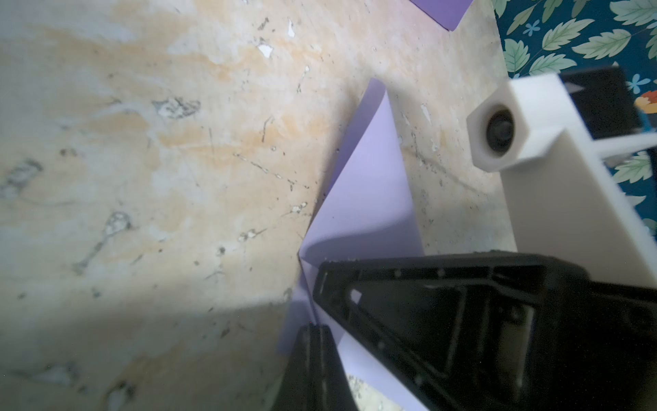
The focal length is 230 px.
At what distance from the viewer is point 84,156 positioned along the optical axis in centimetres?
6.5

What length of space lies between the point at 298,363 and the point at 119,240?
6.4 cm

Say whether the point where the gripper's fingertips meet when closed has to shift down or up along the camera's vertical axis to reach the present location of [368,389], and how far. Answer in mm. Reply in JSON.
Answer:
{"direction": "down", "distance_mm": 33}

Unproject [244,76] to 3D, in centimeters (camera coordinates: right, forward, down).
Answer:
(-3.1, 10.0, -5.3)

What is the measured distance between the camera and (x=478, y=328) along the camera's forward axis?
0.239 ft

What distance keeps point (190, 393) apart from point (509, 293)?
100 mm

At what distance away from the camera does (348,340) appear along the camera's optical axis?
10.4 cm

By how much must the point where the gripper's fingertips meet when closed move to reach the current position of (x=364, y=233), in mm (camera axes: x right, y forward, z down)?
(25, 26, -37)

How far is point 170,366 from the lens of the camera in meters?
0.069

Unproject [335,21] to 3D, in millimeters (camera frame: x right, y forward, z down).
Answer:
(12, 145, -111)

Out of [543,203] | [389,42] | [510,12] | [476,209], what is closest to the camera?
[543,203]

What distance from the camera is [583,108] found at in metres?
0.079

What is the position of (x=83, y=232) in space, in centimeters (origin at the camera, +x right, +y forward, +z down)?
(-6.4, 6.3, 0.6)

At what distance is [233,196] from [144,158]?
0.030 meters

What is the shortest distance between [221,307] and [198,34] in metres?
0.098

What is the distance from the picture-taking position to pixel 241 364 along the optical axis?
0.080 metres

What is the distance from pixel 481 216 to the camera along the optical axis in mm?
243

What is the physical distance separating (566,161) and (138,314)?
0.492 ft

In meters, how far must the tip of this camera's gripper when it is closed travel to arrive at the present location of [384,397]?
0.057

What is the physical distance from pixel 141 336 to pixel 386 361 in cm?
7.6

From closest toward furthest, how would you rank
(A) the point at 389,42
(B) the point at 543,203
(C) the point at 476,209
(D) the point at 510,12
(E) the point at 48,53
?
(E) the point at 48,53, (B) the point at 543,203, (A) the point at 389,42, (C) the point at 476,209, (D) the point at 510,12

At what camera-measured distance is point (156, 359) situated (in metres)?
0.067

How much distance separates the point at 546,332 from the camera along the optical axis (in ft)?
0.203

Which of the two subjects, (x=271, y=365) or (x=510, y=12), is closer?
(x=271, y=365)

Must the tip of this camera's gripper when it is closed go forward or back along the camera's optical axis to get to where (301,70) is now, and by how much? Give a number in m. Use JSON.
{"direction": "forward", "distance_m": 0.025}

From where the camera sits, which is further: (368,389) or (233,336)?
(368,389)

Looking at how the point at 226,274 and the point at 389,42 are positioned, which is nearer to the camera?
the point at 226,274
